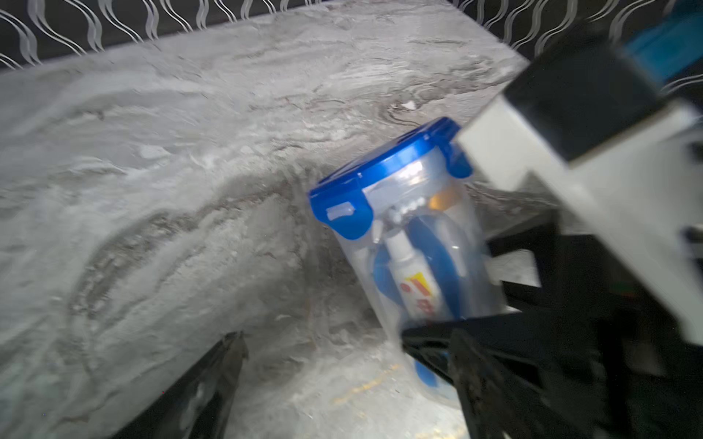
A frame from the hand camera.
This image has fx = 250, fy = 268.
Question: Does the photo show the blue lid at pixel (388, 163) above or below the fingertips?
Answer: above

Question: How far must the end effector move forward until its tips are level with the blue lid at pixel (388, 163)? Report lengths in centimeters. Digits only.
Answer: 4.2

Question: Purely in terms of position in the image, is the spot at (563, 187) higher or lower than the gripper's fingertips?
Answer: higher

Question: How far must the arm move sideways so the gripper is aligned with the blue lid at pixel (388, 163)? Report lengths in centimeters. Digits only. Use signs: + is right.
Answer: 1.8

